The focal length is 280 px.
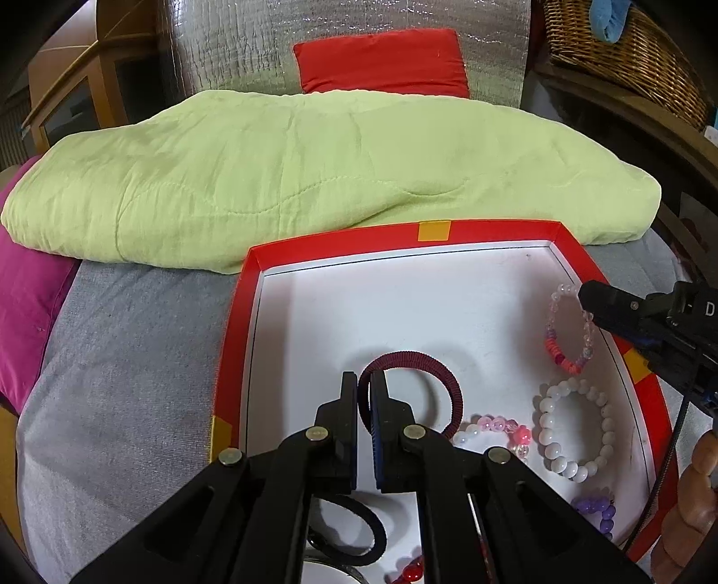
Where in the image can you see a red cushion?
(382, 61)

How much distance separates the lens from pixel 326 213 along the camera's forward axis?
0.638 feet

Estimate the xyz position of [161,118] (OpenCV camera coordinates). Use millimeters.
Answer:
(-319, -307, 278)

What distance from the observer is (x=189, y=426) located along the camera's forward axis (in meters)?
0.138

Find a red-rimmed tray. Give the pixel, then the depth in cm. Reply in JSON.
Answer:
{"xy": [234, 360], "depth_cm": 14.4}

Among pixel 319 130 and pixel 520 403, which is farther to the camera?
pixel 319 130

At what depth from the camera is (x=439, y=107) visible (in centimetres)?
22.3

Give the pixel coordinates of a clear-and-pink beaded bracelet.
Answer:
(570, 328)

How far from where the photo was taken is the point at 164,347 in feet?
0.566

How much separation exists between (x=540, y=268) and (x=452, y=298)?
9.4cm

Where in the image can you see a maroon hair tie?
[431, 362]

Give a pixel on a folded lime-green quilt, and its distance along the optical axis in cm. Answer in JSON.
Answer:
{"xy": [314, 171], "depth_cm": 19.1}

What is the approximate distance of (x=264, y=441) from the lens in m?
0.130

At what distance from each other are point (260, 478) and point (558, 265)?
10.18 inches

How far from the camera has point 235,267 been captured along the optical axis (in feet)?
0.686

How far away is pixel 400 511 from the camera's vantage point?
104 millimetres

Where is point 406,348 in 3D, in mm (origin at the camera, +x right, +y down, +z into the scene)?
(28, 24, 159)

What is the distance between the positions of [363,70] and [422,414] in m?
0.690

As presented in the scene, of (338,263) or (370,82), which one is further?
(370,82)

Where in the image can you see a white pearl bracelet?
[575, 431]

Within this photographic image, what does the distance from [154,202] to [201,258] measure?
0.063m

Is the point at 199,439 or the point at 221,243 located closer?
the point at 199,439

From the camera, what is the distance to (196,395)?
0.151 m
